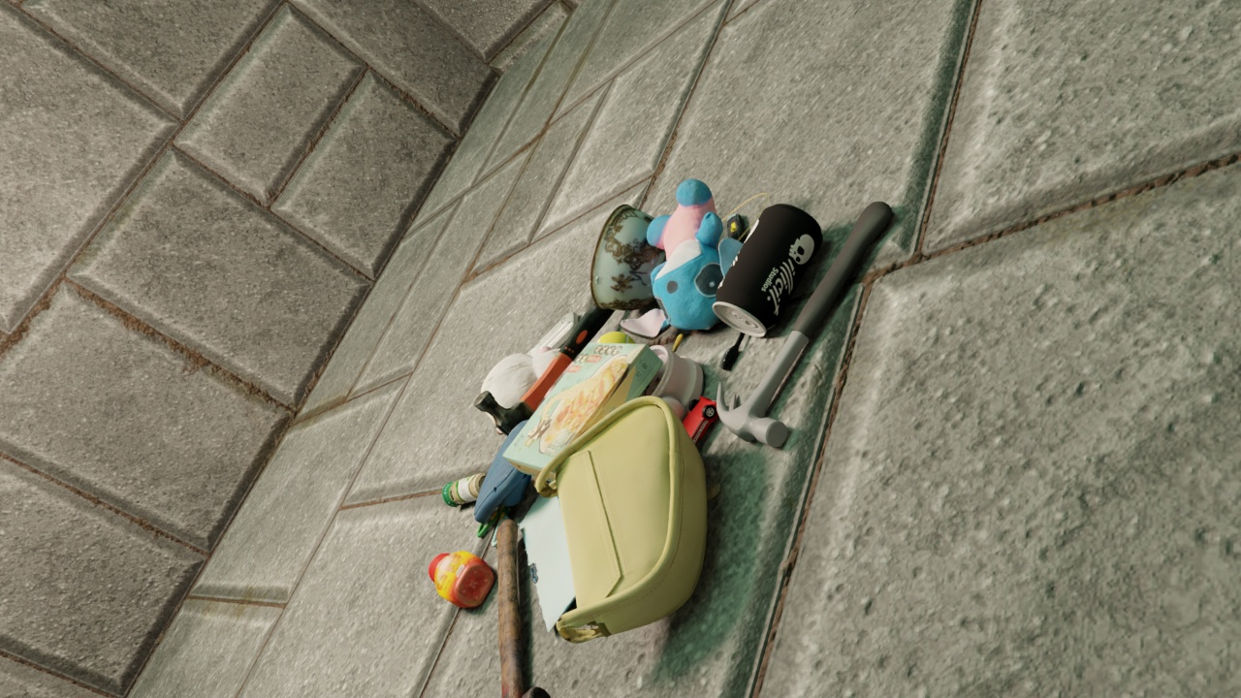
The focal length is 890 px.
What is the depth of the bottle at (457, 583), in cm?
126.2
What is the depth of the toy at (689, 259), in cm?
118.0
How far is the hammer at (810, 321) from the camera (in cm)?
98.2
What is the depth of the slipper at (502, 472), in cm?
126.9
